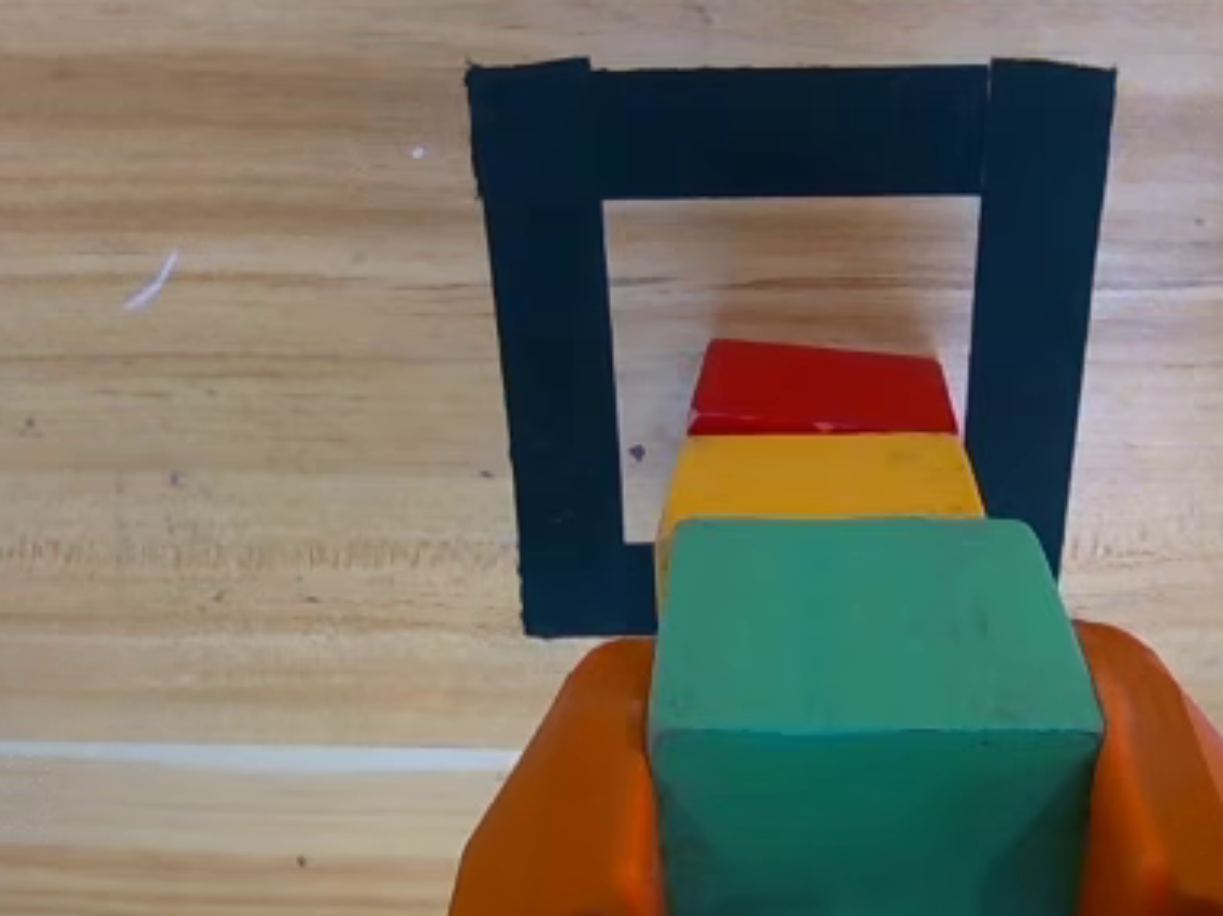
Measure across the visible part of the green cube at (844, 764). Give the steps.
True span ≈ 4.0 cm
Edge pixels: (653, 764), (1092, 764)
Apparent span = 1092 - 653 = 439 px
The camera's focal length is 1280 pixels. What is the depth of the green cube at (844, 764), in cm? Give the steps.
Depth = focal length * true span / apparent span = 1280 * 4.0 / 439 = 11.7 cm
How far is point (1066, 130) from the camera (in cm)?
20.2
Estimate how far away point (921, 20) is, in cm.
19.5
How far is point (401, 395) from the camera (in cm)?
22.6
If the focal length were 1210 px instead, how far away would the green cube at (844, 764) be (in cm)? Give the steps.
Depth = focal length * true span / apparent span = 1210 * 4.0 / 439 = 11.0 cm
